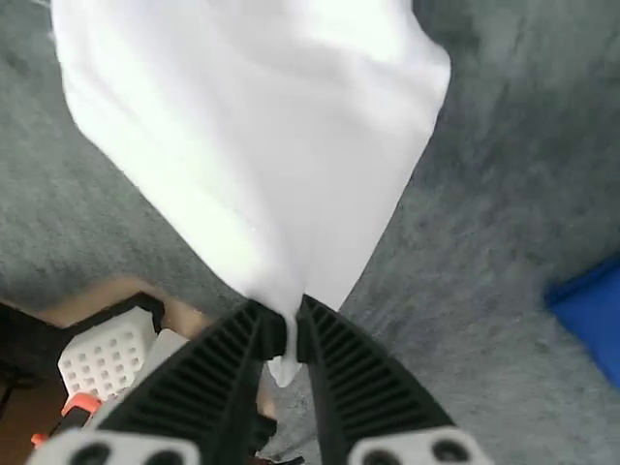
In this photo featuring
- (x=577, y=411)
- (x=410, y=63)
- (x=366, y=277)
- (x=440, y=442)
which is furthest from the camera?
(x=577, y=411)

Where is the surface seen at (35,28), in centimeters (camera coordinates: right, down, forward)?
(-11.5, -8.3, 17.6)

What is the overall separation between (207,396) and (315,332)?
33 millimetres

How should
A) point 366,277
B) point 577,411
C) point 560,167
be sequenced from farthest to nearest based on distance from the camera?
point 577,411
point 366,277
point 560,167

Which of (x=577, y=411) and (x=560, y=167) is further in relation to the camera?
(x=577, y=411)

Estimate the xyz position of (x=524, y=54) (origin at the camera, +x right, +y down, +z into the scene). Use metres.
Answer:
(0.081, -0.070, 0.173)

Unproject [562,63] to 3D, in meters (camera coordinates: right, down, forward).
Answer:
(0.096, -0.067, 0.174)

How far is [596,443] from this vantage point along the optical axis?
0.274 m

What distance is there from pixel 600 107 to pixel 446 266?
94mm

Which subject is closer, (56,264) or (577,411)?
(56,264)

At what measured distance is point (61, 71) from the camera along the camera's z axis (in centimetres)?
18.3

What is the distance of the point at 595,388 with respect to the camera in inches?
9.93

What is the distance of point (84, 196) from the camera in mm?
209

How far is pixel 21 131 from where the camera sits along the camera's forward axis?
0.196 meters

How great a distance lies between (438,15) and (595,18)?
0.196ft

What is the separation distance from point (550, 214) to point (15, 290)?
27.7 cm

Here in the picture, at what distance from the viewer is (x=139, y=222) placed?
8.44 inches

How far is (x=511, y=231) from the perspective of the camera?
0.682 ft

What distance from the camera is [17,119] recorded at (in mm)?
193

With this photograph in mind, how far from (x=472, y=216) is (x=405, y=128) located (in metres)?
0.062

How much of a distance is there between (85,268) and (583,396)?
28.8 cm

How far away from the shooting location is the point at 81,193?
0.209m

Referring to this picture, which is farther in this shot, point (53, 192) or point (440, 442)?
point (53, 192)
